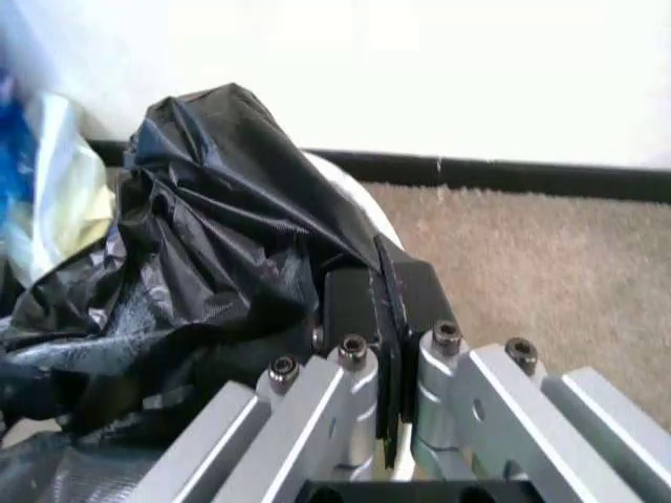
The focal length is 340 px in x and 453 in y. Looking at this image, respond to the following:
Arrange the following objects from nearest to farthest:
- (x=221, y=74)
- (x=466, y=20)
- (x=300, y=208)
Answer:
(x=300, y=208) < (x=466, y=20) < (x=221, y=74)

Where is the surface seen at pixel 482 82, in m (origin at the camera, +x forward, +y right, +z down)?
(0.473, 0.212, -0.181)

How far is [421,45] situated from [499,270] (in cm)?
28.5

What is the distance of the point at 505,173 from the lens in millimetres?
568

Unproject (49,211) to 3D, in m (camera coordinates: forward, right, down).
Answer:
(0.540, -0.450, -0.052)

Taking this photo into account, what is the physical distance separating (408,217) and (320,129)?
19.1cm

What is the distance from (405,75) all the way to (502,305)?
11.68 inches

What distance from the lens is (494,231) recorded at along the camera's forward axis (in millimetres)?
567

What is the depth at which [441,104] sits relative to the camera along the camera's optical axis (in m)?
0.509

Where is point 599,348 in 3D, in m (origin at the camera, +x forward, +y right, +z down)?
(0.478, 0.380, 0.100)

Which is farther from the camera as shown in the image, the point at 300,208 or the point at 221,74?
the point at 221,74

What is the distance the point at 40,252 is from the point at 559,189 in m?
0.848

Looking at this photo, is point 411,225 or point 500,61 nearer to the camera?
point 500,61

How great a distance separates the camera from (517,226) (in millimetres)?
566

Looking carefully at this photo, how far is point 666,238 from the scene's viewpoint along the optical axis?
20.88 inches

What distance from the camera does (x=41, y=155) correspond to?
56.3 centimetres

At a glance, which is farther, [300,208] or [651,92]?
[651,92]

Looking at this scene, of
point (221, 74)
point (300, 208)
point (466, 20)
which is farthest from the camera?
point (221, 74)

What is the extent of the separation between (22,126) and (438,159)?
2.359ft

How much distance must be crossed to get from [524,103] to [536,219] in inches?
6.25

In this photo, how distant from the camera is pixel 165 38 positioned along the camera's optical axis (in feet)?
1.676

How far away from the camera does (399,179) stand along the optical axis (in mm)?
618

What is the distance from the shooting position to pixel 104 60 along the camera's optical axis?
1.825 ft
